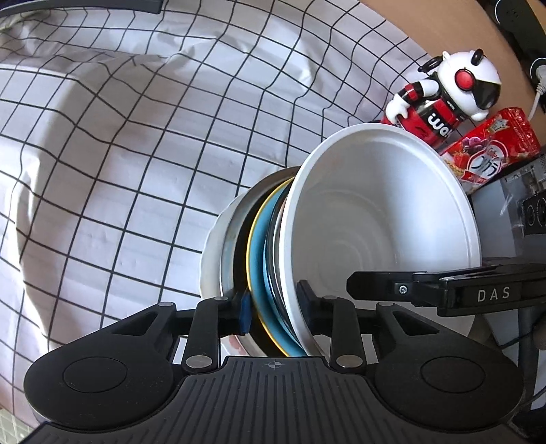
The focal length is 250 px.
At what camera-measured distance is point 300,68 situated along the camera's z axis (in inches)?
11.84

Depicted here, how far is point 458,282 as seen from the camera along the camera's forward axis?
9.4cm

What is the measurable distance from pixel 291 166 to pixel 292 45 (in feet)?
0.556

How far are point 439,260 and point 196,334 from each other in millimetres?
162

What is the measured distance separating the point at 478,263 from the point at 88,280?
30.4 cm

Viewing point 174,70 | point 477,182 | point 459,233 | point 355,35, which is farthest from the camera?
point 477,182

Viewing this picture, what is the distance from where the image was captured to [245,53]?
28.0 cm

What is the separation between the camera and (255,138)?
0.292 meters

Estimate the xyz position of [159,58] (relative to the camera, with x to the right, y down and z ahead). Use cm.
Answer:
(-14.8, -21.4, 25.3)

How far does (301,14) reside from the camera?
0.876ft

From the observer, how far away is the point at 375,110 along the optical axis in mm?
378

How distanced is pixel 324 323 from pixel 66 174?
24.9cm

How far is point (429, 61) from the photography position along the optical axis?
0.823 feet

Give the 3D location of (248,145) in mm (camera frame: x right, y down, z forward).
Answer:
(-30, -92, 285)

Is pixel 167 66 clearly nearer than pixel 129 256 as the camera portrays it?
No

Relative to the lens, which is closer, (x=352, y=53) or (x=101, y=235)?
(x=101, y=235)

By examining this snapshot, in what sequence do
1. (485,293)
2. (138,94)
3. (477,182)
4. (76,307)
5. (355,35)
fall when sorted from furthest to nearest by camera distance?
(477,182) → (355,35) → (138,94) → (76,307) → (485,293)

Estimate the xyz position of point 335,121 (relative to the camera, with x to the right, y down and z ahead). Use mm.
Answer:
(94, -160, 364)

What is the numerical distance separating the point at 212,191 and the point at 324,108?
0.222 m

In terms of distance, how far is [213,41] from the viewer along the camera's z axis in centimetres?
26.4

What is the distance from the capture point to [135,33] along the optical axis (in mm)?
239

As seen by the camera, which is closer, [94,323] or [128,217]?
[94,323]

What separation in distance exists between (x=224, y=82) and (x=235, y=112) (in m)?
0.051
